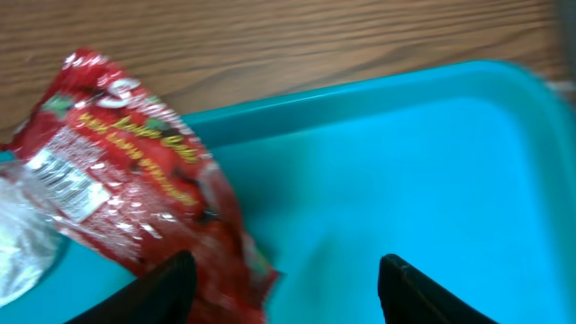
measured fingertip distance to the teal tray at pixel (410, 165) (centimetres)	10.3
